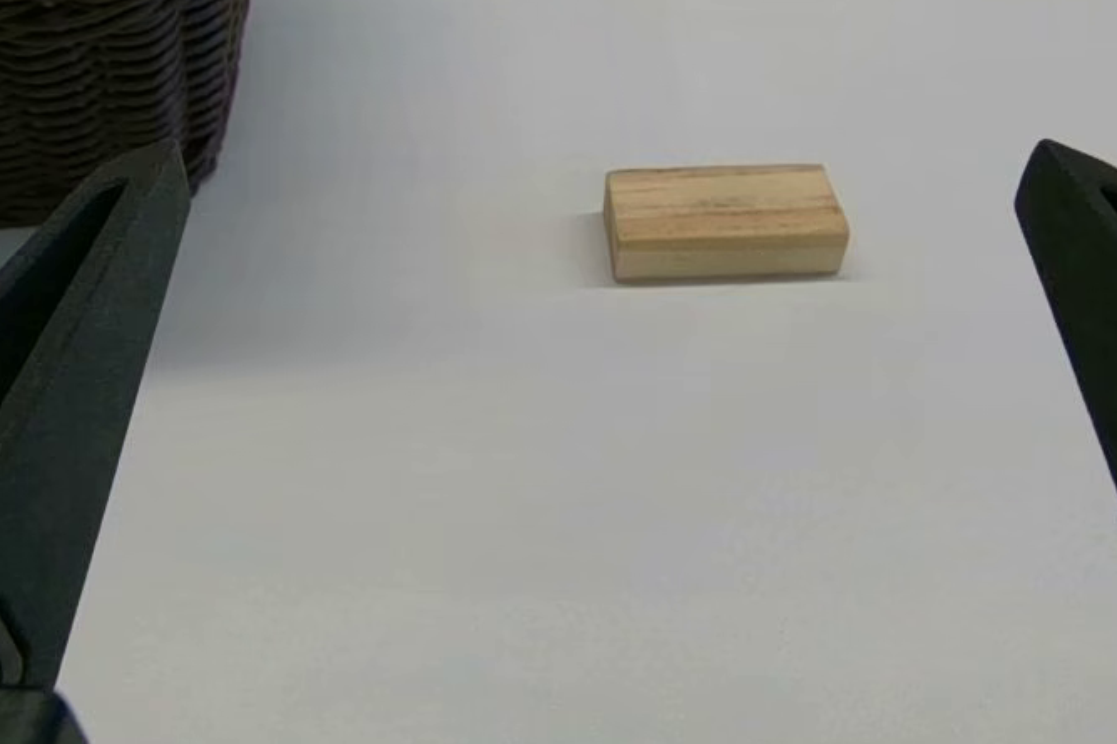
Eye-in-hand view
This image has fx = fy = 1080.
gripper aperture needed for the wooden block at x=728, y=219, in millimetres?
Approx. 36mm
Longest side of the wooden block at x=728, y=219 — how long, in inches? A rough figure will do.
Approx. 3in
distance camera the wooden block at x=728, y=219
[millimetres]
Approx. 331mm
